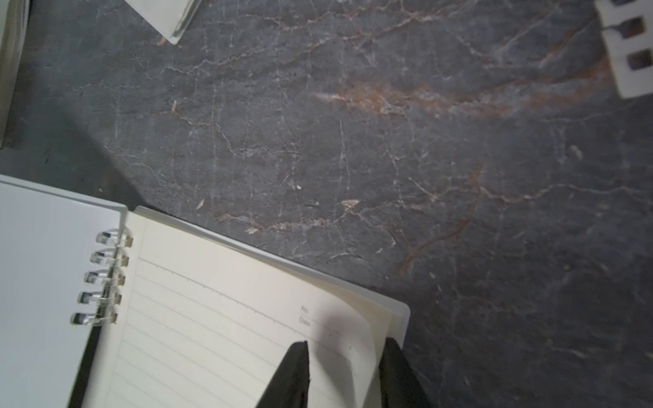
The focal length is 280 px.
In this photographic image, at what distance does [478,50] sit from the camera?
98 mm

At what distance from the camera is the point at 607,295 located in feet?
0.250

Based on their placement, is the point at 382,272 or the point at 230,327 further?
the point at 230,327

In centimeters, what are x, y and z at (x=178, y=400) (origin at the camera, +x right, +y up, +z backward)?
(-7.0, -8.7, -13.6)

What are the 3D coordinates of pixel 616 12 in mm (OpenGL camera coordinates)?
(91, 56, -82)

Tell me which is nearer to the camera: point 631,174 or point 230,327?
point 631,174

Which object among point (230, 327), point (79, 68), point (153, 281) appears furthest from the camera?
point (79, 68)

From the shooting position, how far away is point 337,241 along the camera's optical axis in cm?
11.2

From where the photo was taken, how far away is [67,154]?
7.73 inches

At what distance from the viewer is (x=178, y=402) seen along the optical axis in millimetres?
135

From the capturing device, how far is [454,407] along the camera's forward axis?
89 mm

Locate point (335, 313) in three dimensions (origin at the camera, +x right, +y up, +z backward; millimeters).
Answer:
(4, -40, -109)

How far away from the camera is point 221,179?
0.461 feet

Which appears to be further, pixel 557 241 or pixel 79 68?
pixel 79 68

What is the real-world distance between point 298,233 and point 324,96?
5.6cm

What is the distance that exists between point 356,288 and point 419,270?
0.98 inches

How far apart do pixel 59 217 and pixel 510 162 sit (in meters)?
0.184

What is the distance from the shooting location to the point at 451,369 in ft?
0.299

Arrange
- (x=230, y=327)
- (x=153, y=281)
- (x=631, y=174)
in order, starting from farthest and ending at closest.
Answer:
(x=153, y=281) → (x=230, y=327) → (x=631, y=174)

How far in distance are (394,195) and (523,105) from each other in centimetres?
5.1

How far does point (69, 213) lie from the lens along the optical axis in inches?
5.12

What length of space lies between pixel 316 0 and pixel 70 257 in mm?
157

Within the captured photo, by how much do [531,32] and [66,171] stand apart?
26.5 centimetres
